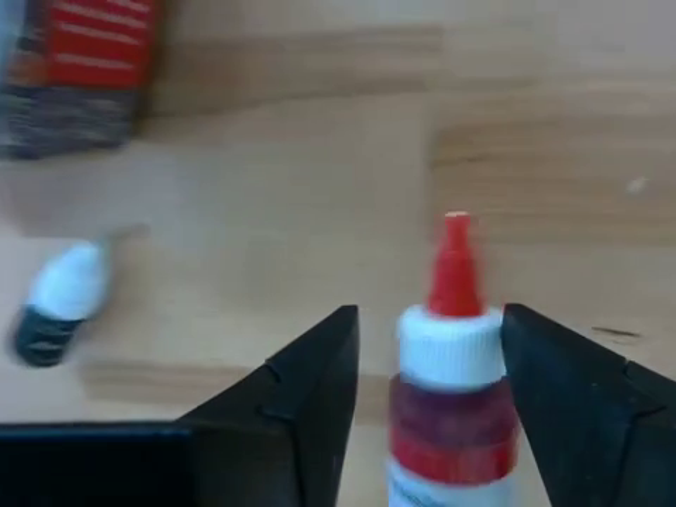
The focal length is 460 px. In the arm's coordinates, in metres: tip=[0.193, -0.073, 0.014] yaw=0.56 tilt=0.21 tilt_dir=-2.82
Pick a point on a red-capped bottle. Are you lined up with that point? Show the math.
Red-capped bottle: at (445, 369)
Spot straight below the gripper: (442, 330)
Offset right in the image ~ 0.002 m
Offset up in the image ~ -0.006 m
Image right, in the arm's axes = (cos(yaw), sin(yaw)) = (cos(0.56), sin(0.56)) = (0.847, 0.531)
Image up, in the arm's axes = (-sin(yaw), cos(yaw)) = (-0.531, 0.847)
Move = offset right * image right + offset up * image up = 0.002 * (0.847, 0.531) + (-0.006) * (-0.531, 0.847) = (0.005, -0.004) m
Target = tip + move = (0.193, -0.073) + (0.005, -0.004) = (0.198, -0.077) m
Length of the move = sqrt(0.005**2 + (-0.004)**2) = 0.006 m
Lined up (within 0.02 m)? 0.006 < 0.02, so yes
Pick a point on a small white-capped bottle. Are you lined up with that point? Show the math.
Small white-capped bottle: at (57, 302)
Spot straight below the gripper: (442, 330)
Offset right in the image ~ -0.117 m
Offset up in the image ~ -0.006 m (measured in the arm's xy plane; from this camera angle, the point appears above the landing spot)
Image right, in the arm's axes = (cos(yaw), sin(yaw)) = (cos(0.56), sin(0.56)) = (0.847, 0.531)
Image up, in the arm's axes = (-sin(yaw), cos(yaw)) = (-0.531, 0.847)
Move = offset right * image right + offset up * image up = -0.117 * (0.847, 0.531) + (-0.006) * (-0.531, 0.847) = (-0.096, -0.067) m
Target = tip + move = (0.193, -0.073) + (-0.096, -0.067) = (0.097, -0.140) m
Length of the move = sqrt((-0.096)**2 + (-0.067)**2) = 0.117 m
Lined up (within 0.02 m)? 0.117 >= 0.02, so no
